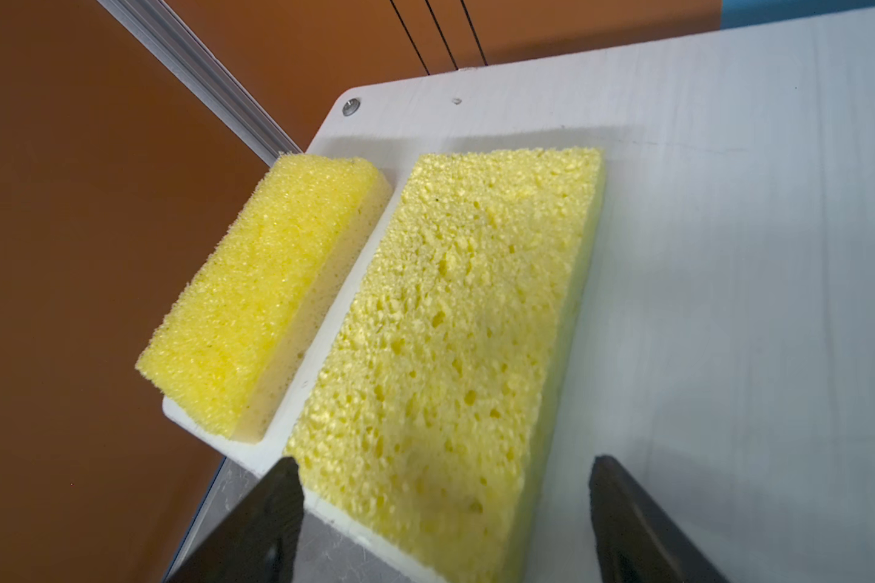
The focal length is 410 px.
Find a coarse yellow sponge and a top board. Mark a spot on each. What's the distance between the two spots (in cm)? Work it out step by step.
Coarse yellow sponge: at (443, 333), depth ≈ 12.4 cm
Top board: at (821, 269), depth ≈ 10.5 cm
Difference across the image ≈ 9.9 cm
Depth difference = 12.4 − 10.5 = 1.9 cm
Distance = √(difference across the image² + depth difference²) = √(9.9² + 1.9²) = 10.1 cm
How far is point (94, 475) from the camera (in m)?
0.523
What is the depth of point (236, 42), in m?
0.531
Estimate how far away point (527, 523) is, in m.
0.101
